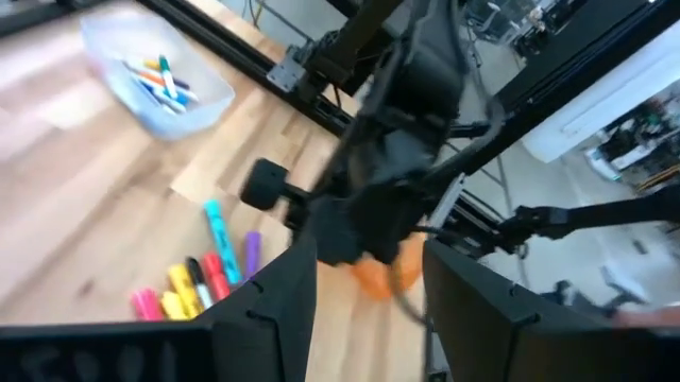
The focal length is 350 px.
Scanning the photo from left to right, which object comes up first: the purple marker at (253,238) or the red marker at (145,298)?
the red marker
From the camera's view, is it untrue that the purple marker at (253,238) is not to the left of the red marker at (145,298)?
no
